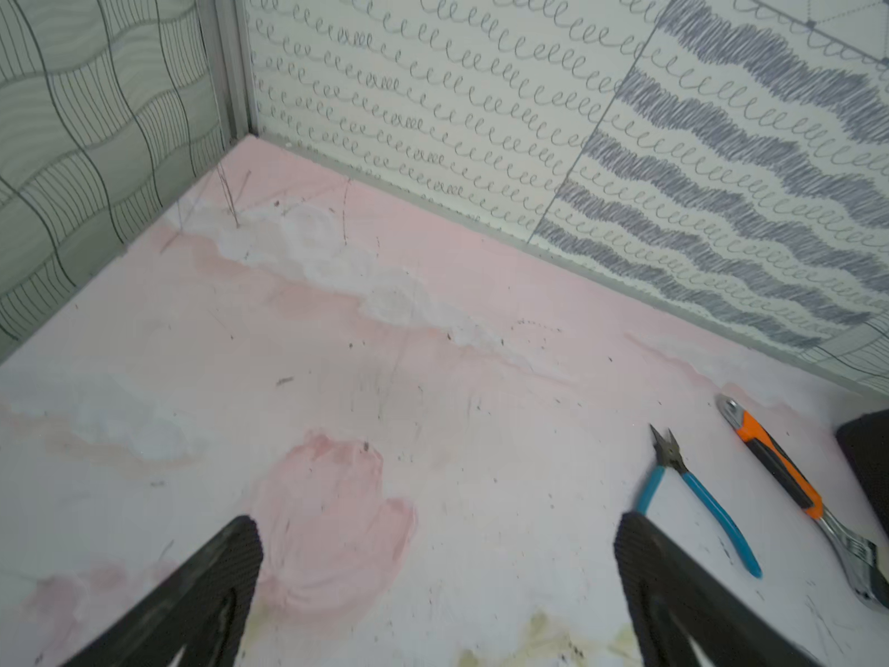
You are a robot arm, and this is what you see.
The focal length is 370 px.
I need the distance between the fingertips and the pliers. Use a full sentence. From the end effector fingertips to the pliers it is 34.0cm.
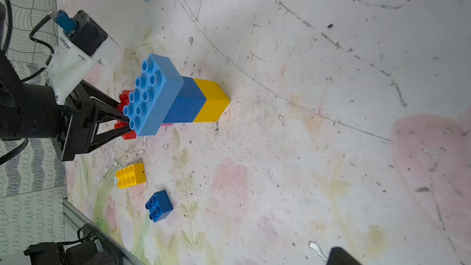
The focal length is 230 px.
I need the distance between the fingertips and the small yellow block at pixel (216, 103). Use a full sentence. From the end effector fingertips to the small yellow block at pixel (216, 103) it is 16.8cm.
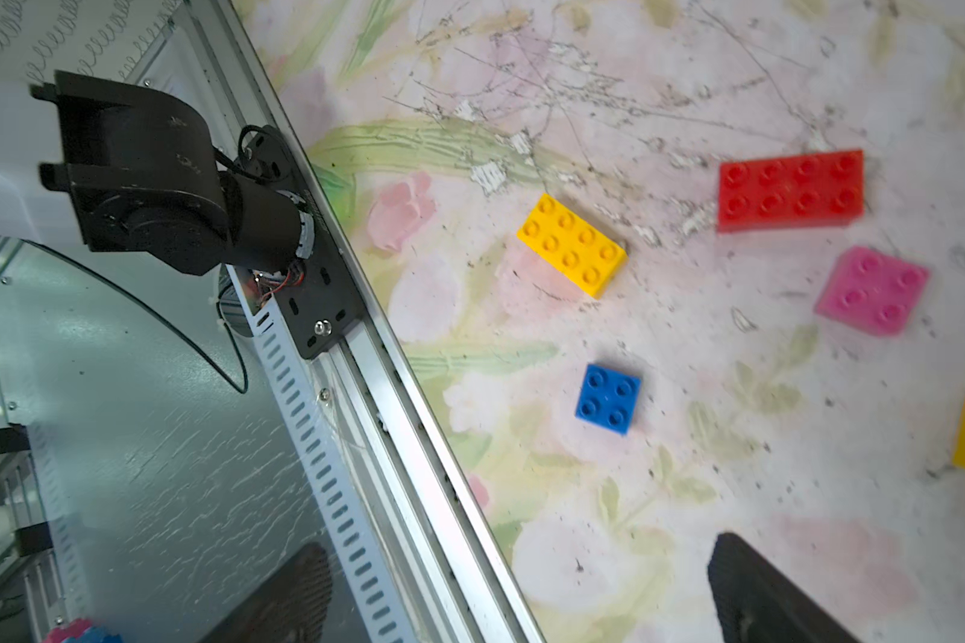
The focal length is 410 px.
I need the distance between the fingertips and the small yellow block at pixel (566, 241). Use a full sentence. From the end effector fingertips to the small yellow block at pixel (566, 241) it is 18.6cm.
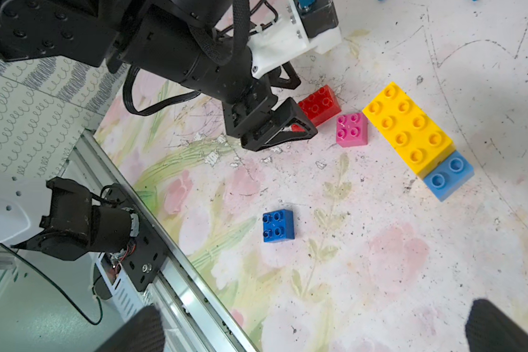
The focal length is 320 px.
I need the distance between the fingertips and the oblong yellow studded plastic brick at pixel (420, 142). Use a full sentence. From the end effector fingertips to the oblong yellow studded plastic brick at pixel (420, 142) it is 15.4cm.
